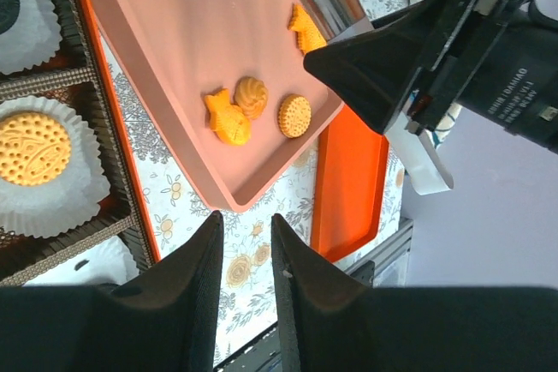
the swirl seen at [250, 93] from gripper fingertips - 223 mm
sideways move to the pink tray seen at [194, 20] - left: 47 mm
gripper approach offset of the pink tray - 212 mm
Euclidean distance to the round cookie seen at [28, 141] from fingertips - 166 mm
